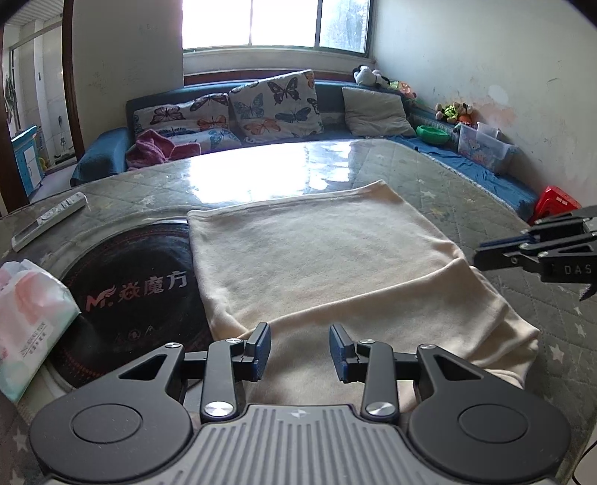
[request] I need to know which is nearer the camera, point 138,276 or point 253,64.
[reply] Point 138,276
[request] how far between the dark round hotplate near 142,276 and the folded cream cloth near 317,257
Use mm.
[reply] ~176 mm
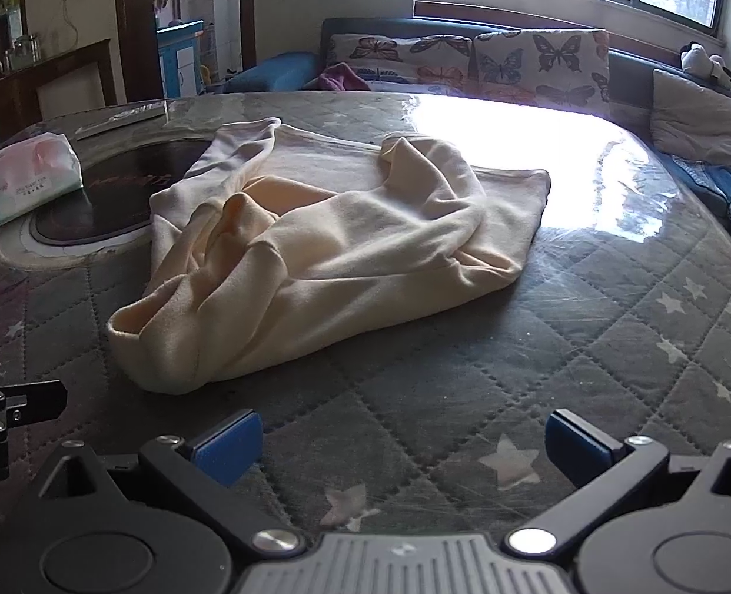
[request] I need to know which is nearer the camera, the sofa near 462,56 or point 209,14.
[reply] The sofa near 462,56
[request] how far between point 379,468 and the sofa near 462,56
Use mm.
[reply] ~1846 mm
